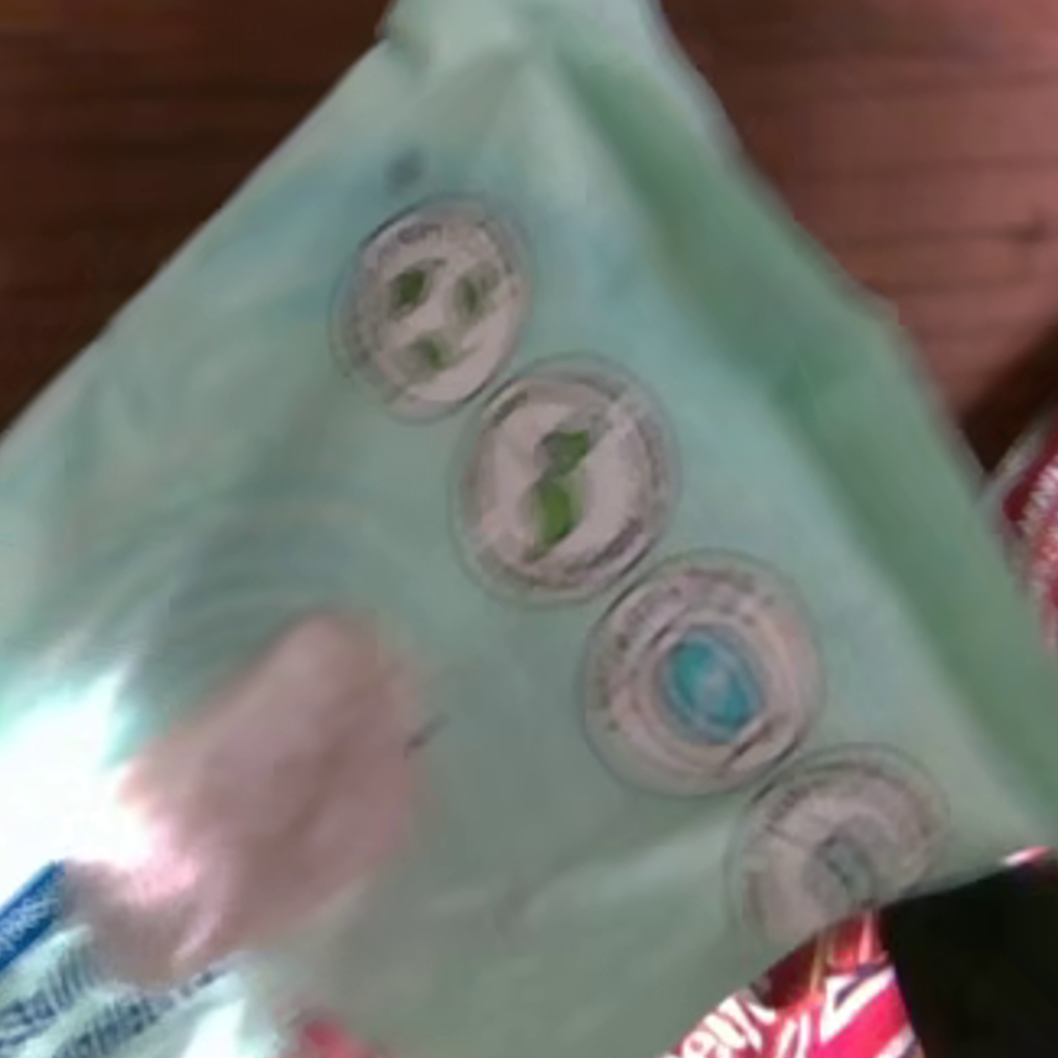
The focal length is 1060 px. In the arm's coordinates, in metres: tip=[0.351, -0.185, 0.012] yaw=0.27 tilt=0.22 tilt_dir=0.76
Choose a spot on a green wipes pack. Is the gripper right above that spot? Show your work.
Green wipes pack: pixel (437, 668)
Spot straight below the gripper: (374, 870)
Offset right in the image ≈ 0.003 m
Offset up in the image ≈ 0.023 m
Image right, in the arm's axes = (cos(yaw), sin(yaw)) = (cos(0.27), sin(0.27)) = (0.964, 0.267)
Image up, in the arm's axes = (-sin(yaw), cos(yaw)) = (-0.267, 0.964)
Move = offset right × image right + offset up × image up = 0.003 × (0.964, 0.267) + 0.023 × (-0.267, 0.964) = (-0.003, 0.023) m
New position = tip + move = (0.351, -0.185) + (-0.003, 0.023) = (0.348, -0.162) m
Length of the move = √((-0.003)² + 0.023²) = 0.023 m
Lined up (within 0.02 m)? 0.023 ≥ 0.02, so no
